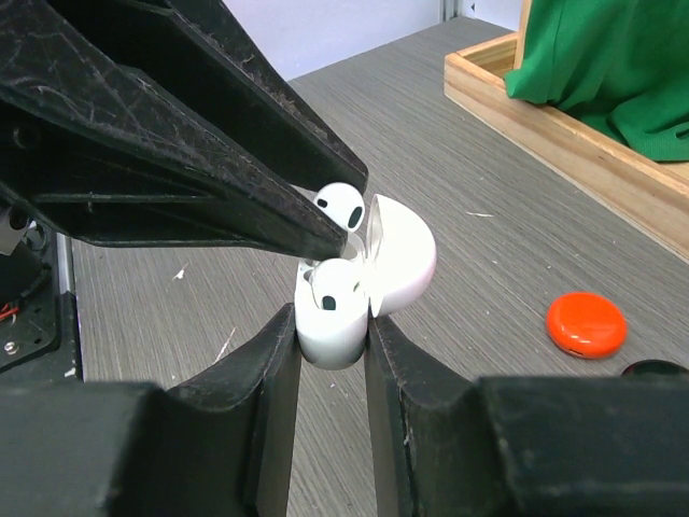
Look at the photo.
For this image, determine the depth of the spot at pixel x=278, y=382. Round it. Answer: 0.09 metres.
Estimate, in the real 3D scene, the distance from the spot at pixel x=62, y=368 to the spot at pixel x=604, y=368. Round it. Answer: 0.41 metres.
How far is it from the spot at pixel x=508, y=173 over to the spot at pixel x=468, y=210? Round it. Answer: 0.07 metres.
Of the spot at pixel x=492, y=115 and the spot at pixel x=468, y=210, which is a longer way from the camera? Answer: The spot at pixel x=492, y=115.
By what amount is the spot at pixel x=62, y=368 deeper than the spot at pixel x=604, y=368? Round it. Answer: 0.07 metres.
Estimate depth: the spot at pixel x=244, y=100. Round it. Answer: 0.10 metres.
